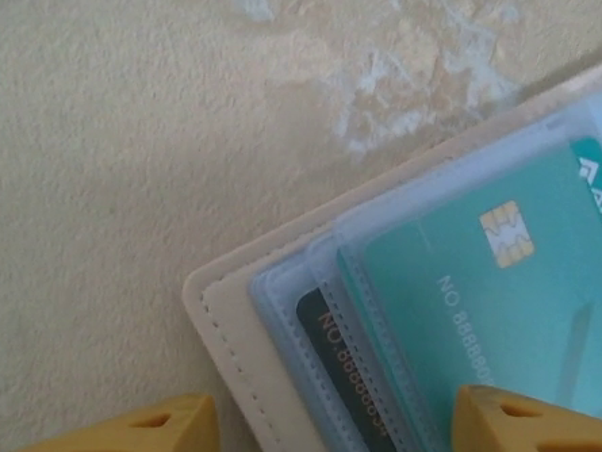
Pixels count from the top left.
Quick sanity check: the dark card seen at [338, 364] more than 2 inches out from the camera?
yes
what is distance between the dark card seen at [338, 364] and the teal card seen at [535, 303]
1.5 inches or so.
Judge whether the teal card seen at [535, 303] lies more than 2 inches away from the camera.
yes
